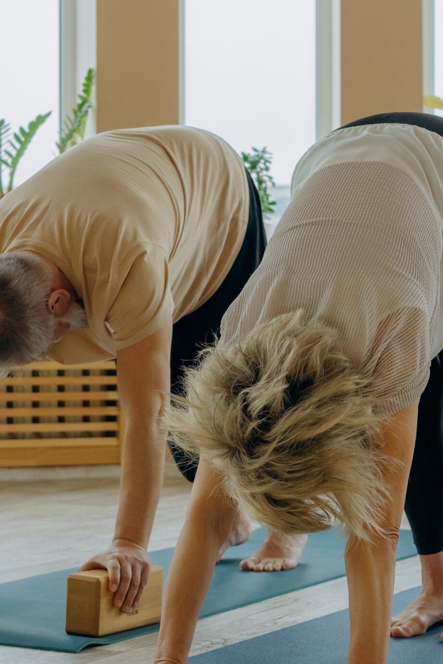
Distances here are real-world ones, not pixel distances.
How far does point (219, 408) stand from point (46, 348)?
32.5 inches

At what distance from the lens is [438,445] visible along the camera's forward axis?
245 centimetres

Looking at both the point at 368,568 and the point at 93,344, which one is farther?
the point at 93,344

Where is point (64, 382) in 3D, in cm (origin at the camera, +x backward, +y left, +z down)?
(-507, 63, 20)

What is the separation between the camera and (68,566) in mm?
3203

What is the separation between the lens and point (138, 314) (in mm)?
2360

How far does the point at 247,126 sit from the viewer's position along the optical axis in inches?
219

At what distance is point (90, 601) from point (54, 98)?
11.3 feet

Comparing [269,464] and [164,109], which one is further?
[164,109]

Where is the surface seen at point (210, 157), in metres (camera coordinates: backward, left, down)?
(-2.84, 0.02, -0.39)

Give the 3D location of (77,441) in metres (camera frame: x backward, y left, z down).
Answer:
(-5.09, 0.58, 0.44)

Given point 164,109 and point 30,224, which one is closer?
point 30,224

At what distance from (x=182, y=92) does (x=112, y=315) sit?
129 inches

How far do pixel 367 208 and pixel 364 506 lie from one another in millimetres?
472

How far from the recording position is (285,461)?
1532 millimetres

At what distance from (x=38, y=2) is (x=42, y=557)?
9.64 feet

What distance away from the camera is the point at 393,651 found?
227 centimetres

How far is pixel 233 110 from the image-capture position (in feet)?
18.2

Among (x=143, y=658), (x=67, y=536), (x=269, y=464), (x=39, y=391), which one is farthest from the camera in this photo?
(x=39, y=391)

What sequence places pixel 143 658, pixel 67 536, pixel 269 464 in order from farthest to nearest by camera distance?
pixel 67 536, pixel 143 658, pixel 269 464

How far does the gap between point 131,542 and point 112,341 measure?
1.27ft

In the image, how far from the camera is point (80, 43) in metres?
5.43

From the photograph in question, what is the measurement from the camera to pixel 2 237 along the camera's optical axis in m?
2.46
